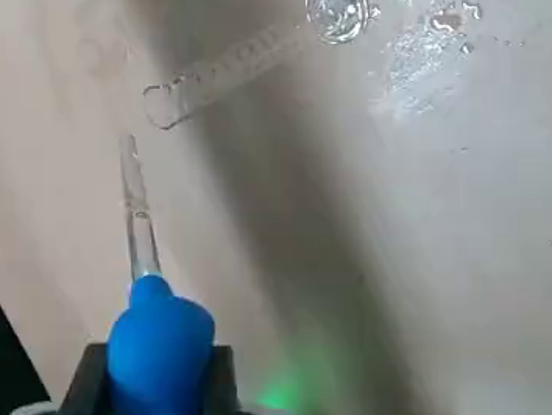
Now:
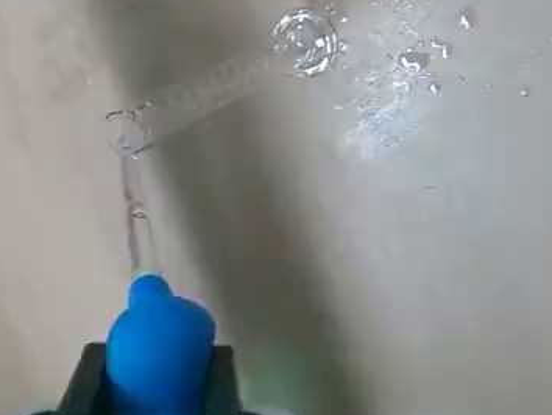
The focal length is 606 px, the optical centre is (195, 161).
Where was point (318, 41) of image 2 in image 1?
[350, 8]
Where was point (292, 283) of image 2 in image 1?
[331, 247]
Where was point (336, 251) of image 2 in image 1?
[373, 215]
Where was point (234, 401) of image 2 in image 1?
on the gripper
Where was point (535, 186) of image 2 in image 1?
out of view
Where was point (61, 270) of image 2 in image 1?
[108, 242]
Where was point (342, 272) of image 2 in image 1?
[379, 235]
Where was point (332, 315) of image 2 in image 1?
[371, 278]
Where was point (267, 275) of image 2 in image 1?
[306, 240]
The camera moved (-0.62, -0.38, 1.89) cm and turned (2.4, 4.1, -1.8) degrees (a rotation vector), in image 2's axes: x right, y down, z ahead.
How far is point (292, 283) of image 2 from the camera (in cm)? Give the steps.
In image 1: (331, 247)
Lens distortion: small
Corrected for the turn = (331, 247) rotated by (-2.4, -4.1, 1.8) degrees = (284, 275)
Disparity in x = 284 - 292 = -8 px, too small to triangulate
Estimated depth ≈ 65.4 cm
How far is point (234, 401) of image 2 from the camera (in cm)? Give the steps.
In image 1: it moves with the camera, so can't triangulate
Estimated depth ≈ 12.0 cm
